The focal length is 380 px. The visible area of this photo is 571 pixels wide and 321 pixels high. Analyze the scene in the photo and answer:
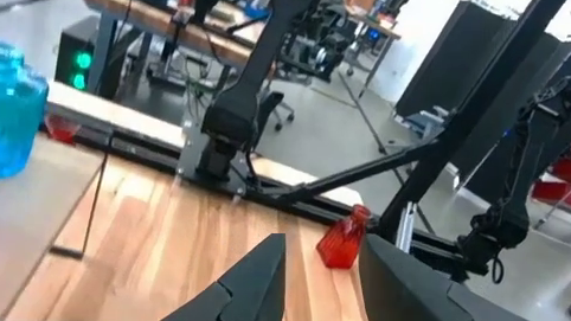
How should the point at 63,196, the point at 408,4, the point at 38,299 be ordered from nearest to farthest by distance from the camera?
the point at 63,196 < the point at 38,299 < the point at 408,4

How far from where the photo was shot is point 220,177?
686 mm

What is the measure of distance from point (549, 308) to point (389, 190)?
1519 millimetres

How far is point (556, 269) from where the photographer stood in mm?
3464

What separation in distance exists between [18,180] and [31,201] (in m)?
0.027

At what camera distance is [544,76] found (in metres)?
3.531

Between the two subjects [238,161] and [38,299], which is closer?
[38,299]

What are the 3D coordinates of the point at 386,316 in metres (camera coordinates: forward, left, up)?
(0.082, -0.022, -0.034)

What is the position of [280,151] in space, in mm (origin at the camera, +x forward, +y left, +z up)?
(3008, 39, 70)

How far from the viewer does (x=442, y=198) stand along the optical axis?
3.670 meters

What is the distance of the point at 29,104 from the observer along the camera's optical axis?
0.969ft

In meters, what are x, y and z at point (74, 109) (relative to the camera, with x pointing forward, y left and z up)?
(0.696, 0.378, 0.090)

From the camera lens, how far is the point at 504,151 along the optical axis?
12.018 feet

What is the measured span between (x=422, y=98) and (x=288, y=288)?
14.468 ft

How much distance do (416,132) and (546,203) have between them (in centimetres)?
160.5

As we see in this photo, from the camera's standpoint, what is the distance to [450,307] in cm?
6.3

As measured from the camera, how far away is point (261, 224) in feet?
2.193

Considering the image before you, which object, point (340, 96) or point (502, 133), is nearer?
point (502, 133)

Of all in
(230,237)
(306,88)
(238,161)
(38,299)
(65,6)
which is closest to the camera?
(38,299)

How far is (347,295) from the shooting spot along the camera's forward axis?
0.601 m

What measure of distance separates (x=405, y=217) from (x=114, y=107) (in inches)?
24.12

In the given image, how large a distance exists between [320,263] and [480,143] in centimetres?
372.6

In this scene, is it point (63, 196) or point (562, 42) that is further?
point (562, 42)
